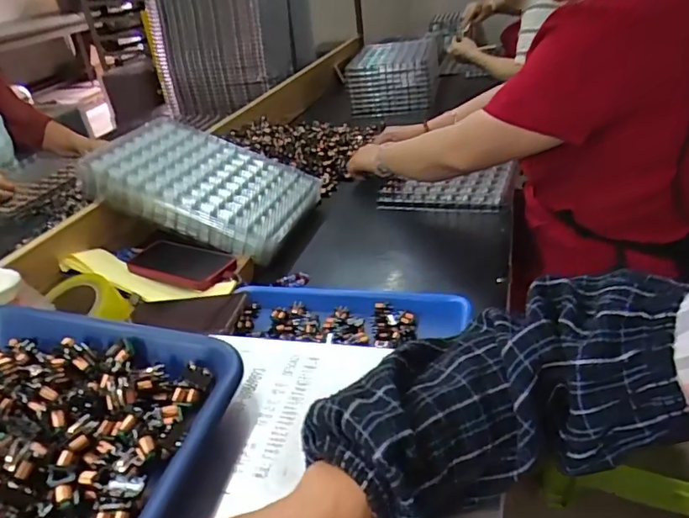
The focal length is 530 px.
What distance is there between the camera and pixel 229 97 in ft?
5.38

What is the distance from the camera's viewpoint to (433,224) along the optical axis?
0.92 m

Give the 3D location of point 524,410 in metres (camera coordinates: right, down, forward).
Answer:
(0.099, 0.083, 0.288)

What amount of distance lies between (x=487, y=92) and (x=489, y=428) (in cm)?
90.8

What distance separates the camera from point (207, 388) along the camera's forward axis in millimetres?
392

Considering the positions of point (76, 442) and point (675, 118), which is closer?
point (76, 442)

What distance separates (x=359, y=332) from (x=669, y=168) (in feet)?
1.62

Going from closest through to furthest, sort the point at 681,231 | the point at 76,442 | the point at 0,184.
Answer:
the point at 76,442 < the point at 681,231 < the point at 0,184

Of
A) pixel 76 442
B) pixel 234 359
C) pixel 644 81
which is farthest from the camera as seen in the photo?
pixel 644 81

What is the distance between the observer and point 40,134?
1.47 metres

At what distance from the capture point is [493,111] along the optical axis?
2.414ft

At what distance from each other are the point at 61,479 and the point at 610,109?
714mm

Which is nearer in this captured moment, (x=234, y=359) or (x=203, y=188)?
(x=234, y=359)

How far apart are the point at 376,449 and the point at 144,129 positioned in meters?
0.88

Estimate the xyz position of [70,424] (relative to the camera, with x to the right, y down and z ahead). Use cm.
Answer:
(-18.2, 10.9, 34.9)

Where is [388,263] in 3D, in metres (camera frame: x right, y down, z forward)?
(0.072, 0.008, 0.856)

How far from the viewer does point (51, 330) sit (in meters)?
0.43

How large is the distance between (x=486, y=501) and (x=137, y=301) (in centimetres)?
58.7

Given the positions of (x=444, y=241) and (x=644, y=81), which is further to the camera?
(x=444, y=241)

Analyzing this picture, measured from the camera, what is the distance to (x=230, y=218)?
821 millimetres

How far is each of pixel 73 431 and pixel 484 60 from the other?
1712 millimetres

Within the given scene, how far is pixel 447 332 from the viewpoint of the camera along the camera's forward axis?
2.119 feet

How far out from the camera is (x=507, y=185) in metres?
0.93
